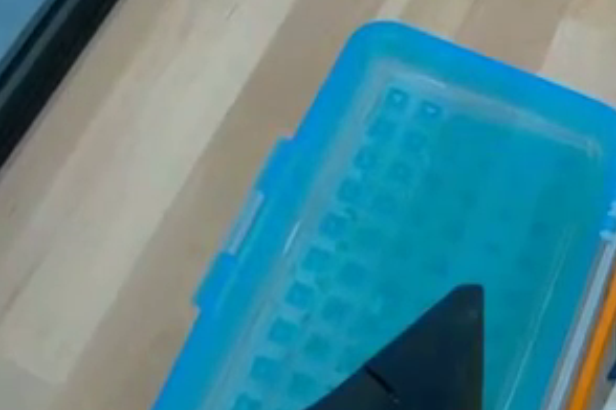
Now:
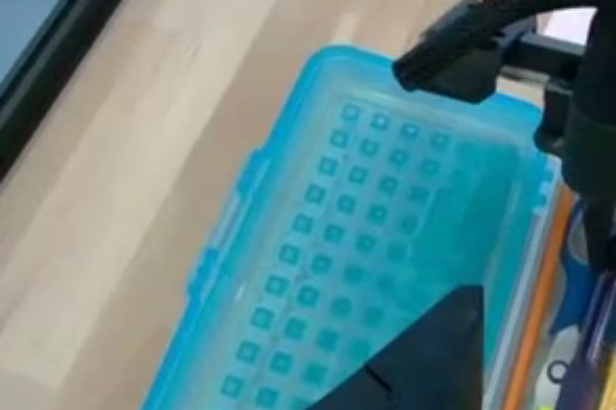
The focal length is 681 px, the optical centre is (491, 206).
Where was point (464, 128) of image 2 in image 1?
[525, 125]
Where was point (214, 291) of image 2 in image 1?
[230, 300]
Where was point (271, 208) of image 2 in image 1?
[299, 205]
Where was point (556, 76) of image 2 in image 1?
moved
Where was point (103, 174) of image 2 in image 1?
[122, 148]
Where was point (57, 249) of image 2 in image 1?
[69, 229]
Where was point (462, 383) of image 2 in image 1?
on the gripper
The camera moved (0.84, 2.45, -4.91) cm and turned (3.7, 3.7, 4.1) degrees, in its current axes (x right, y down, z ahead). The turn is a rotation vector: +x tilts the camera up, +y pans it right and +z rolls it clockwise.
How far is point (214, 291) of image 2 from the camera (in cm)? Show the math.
Same point in image 1: (230, 300)
Lens distortion: small
Without the rotation = (230, 300) rotated by (-3.7, -3.7, -4.1) degrees = (184, 369)
Parallax in y = 369 − 291 = 78 px
Pixels from centre = 369 − 206 = 163 px
Depth = (focal length × move down − pixels from centre × move ahead) / parallax = (681 × 2.45 − 163 × (-4.91)) / 78 = (1668.45 − (-800.33)) / 78 = 2468.78 / 78 = 31.7 cm
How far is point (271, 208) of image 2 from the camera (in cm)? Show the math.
Same point in image 1: (299, 205)
Lens distortion: small
Without the rotation = (299, 205) rotated by (-3.7, -3.7, -4.1) degrees = (252, 265)
Parallax in y = 265 − 208 = 57 px
Pixels from centre = 265 − 206 = 59 px
Depth = (focal length × move down − pixels from centre × move ahead) / parallax = (681 × 2.45 − 59 × (-4.91)) / 57 = (1668.45 − (-289.69)) / 57 = 1958.14 / 57 = 34.4 cm
